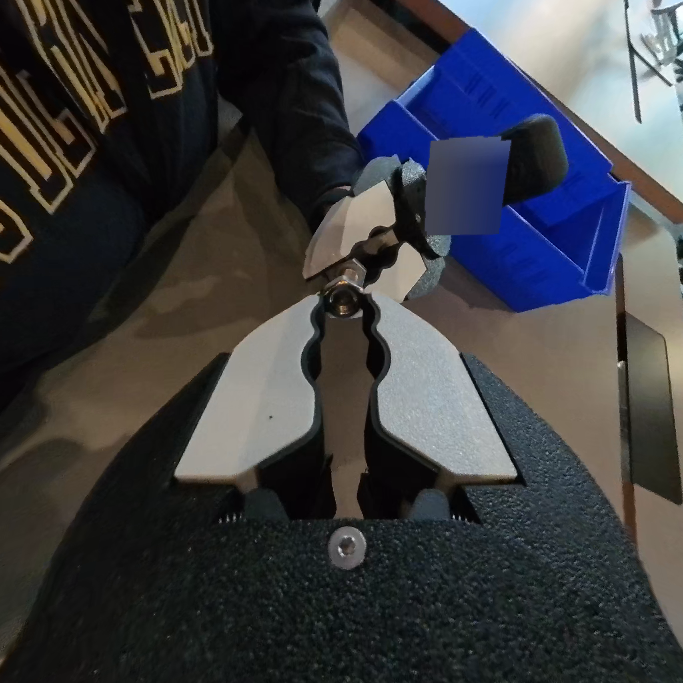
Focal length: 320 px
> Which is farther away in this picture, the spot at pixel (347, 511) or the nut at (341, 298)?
the spot at pixel (347, 511)
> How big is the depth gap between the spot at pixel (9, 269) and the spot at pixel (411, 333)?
6 centimetres
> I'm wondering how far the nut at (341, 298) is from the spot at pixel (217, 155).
27 centimetres
